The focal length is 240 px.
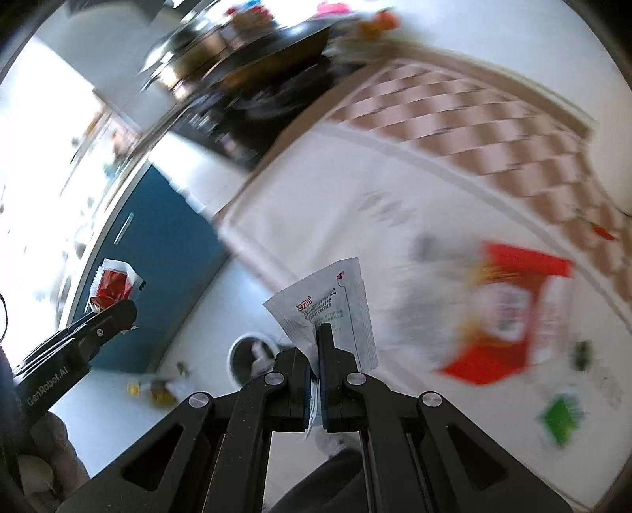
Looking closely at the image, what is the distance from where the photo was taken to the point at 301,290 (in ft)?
0.380

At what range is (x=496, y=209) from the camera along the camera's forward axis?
0.218 metres

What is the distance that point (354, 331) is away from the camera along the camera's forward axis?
0.127 meters

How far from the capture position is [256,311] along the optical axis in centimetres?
114.8

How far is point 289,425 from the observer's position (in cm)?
6.7

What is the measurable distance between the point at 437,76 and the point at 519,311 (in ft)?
1.432

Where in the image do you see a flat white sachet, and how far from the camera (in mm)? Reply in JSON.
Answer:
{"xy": [327, 308], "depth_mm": 121}

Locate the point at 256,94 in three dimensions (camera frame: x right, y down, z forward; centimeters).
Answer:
(-10.7, -31.6, 37.0)

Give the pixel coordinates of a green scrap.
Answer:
[583, 351]

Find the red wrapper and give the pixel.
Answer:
[112,282]

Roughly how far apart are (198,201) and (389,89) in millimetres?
406

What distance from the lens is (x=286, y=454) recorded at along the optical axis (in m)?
0.852

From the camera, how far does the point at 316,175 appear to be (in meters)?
0.321

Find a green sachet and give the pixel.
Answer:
[560,418]

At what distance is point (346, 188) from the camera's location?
29.6 centimetres

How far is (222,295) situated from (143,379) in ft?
2.391

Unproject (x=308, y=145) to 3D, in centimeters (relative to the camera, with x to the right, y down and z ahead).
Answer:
(-0.9, -18.3, 35.0)

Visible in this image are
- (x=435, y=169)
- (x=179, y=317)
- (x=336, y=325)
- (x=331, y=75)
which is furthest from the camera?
(x=179, y=317)

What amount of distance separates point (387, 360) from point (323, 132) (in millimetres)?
335

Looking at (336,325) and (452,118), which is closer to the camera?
(336,325)

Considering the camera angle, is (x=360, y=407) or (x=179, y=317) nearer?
(x=360, y=407)

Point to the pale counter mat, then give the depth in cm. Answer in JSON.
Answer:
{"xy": [355, 205], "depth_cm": 28.3}
